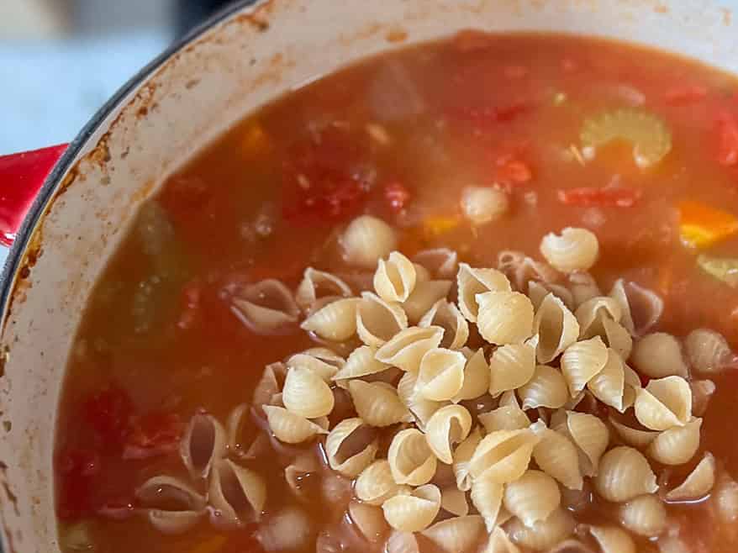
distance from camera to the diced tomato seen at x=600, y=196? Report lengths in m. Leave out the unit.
0.431

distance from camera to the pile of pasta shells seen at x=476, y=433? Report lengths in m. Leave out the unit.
0.392

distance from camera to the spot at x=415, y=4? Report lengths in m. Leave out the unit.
0.440

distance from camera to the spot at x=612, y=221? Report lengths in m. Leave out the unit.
0.429

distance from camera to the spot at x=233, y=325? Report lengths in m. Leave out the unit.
0.413

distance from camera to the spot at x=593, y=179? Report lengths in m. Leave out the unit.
0.435

